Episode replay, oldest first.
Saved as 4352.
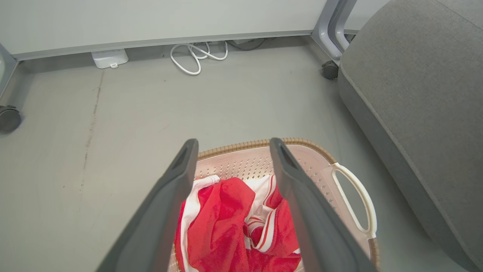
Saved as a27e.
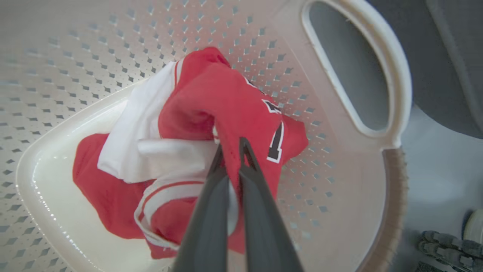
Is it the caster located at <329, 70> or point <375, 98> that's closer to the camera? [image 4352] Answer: Point <375, 98>
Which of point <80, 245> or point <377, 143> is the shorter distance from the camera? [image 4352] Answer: Point <80, 245>
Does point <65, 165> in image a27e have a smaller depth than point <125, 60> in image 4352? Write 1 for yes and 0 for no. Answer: 1
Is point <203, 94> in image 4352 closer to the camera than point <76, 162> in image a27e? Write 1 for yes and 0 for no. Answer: 0
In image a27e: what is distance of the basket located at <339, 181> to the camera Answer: Roughly 14.7 cm
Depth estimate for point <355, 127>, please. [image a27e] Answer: Roughly 12.9 cm
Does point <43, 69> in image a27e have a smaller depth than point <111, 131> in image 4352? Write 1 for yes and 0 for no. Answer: 1
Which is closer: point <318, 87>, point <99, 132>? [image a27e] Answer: Point <318, 87>
